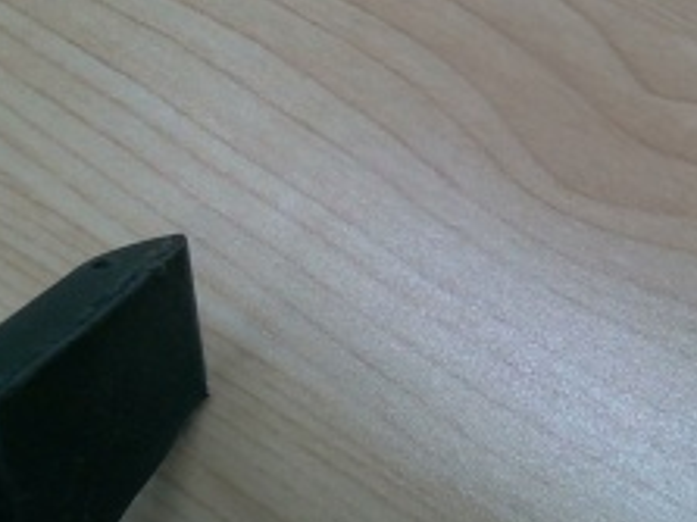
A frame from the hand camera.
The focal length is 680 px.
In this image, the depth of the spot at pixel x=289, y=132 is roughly 11.8cm.
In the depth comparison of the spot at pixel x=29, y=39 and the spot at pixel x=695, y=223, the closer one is the spot at pixel x=695, y=223.
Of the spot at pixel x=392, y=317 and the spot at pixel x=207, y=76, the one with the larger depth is the spot at pixel x=207, y=76.
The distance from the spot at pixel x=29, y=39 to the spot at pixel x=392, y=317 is 8.8cm.
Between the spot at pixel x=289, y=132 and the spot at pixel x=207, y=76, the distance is 2.0cm.
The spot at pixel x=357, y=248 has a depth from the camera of 10.7cm.
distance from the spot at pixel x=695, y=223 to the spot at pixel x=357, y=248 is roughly 5.3cm
